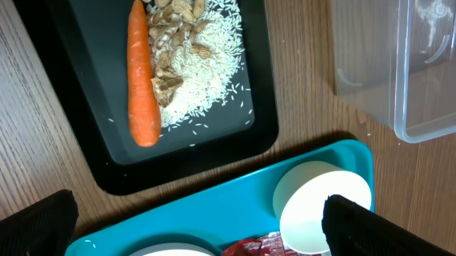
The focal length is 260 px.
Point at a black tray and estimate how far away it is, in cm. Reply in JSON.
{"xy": [73, 1], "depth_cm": 22.5}
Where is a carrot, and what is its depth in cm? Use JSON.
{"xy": [144, 108], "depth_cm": 24.3}
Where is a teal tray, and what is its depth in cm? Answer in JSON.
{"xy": [224, 215], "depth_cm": 34.1}
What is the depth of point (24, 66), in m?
0.237
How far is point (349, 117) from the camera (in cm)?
33.0
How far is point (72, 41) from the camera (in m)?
0.236
